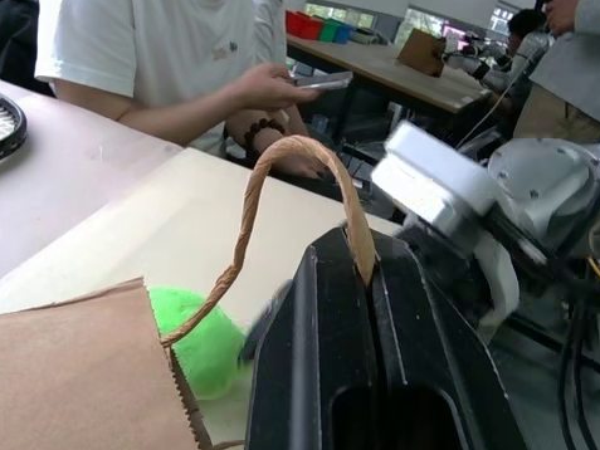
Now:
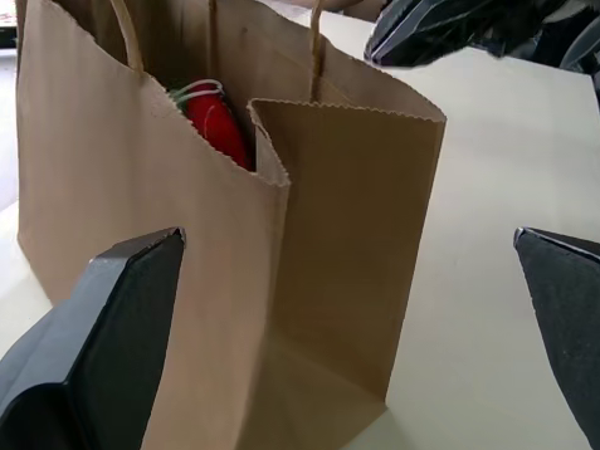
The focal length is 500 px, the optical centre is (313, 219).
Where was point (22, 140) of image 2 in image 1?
out of view
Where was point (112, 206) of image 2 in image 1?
out of view
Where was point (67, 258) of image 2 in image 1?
out of view
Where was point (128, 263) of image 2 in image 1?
on the gripper
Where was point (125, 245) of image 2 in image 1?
on the gripper
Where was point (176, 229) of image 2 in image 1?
on the gripper
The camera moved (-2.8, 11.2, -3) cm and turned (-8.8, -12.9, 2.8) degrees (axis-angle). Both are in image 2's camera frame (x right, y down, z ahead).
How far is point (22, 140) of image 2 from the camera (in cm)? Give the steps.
Same point in image 1: out of view, so can't triangulate
Depth ≈ 24.3 cm
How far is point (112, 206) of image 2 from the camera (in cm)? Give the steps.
Same point in image 1: out of view, so can't triangulate
Depth ≈ 17.0 cm
